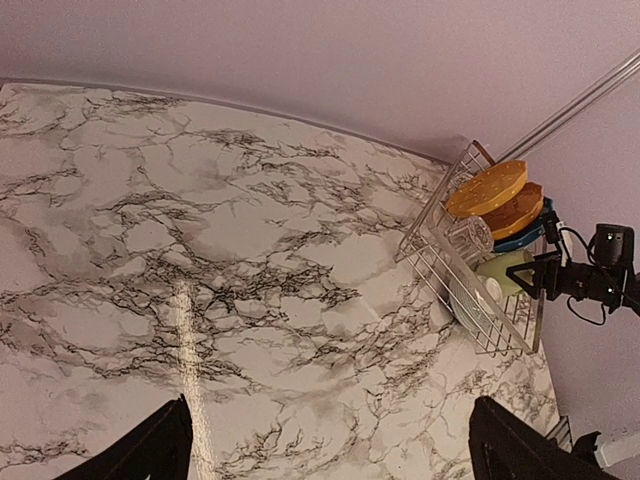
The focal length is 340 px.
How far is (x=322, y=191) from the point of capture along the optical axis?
1.723ft

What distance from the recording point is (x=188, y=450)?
3.50 inches

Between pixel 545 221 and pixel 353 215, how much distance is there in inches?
13.11

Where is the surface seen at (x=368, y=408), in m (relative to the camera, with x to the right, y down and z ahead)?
(0.054, 0.208, 0.397)

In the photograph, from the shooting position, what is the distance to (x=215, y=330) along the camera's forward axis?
1.139 ft

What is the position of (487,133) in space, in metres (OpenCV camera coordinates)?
(0.403, -0.282, 0.747)

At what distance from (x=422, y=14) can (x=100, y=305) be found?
583 millimetres

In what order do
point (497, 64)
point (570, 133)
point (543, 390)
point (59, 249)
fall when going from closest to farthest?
point (59, 249), point (497, 64), point (543, 390), point (570, 133)

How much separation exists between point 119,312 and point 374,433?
0.335m

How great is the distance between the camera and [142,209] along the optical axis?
0.359m

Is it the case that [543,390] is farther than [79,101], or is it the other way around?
[543,390]

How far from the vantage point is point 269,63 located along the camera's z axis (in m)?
0.471

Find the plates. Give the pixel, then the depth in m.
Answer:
(487,189), 0.593 m

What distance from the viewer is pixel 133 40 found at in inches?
14.29

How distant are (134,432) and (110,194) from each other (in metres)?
0.360

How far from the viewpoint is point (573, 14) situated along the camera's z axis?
1.340ft

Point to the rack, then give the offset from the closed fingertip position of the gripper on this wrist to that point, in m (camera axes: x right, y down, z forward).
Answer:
(432,262), offset (0.192, -0.024, 0.500)

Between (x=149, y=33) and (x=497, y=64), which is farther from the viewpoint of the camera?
(x=497, y=64)

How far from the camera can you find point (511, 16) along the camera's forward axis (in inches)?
16.81
